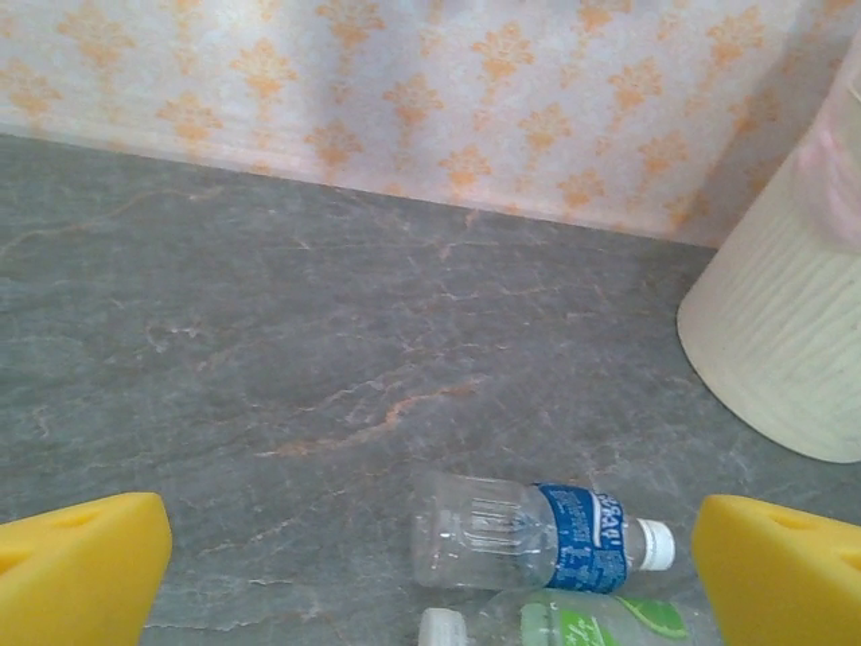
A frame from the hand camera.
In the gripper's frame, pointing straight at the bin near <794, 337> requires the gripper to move down.
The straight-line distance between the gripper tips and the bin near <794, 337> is 43 cm.
